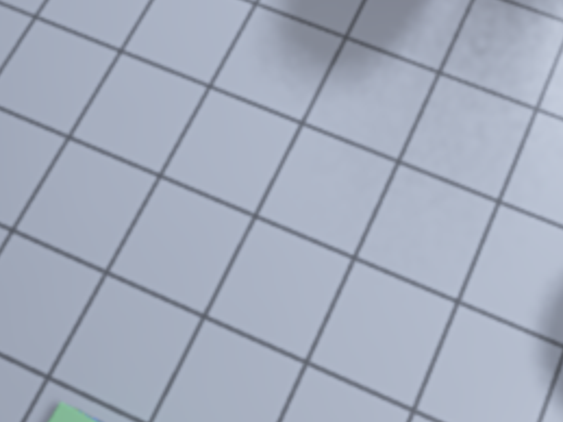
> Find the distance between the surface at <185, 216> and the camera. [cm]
Its depth is about 53.4 cm.
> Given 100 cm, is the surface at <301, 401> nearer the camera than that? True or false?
true
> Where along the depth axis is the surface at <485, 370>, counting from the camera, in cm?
It's 49.0 cm away.
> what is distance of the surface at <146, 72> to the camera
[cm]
Its depth is about 56.3 cm.
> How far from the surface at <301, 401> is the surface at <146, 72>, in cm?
It comes to 19.7 cm.
